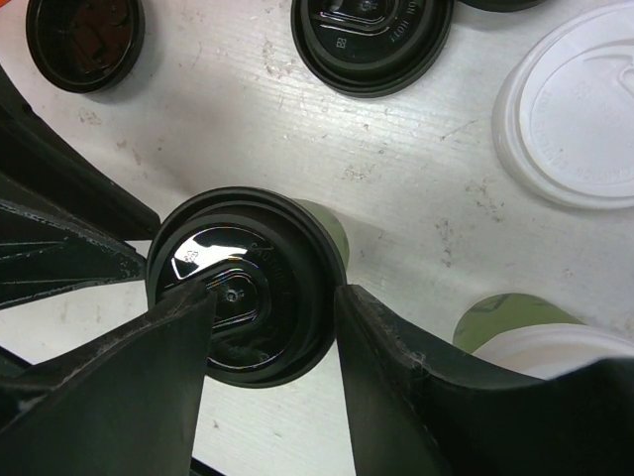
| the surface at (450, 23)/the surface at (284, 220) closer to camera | the surface at (284, 220) |
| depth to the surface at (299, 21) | 246 millimeters |
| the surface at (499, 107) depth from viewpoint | 227 millimeters |
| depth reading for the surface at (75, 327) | 344 millimeters |
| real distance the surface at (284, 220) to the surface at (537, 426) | 134 millimeters |
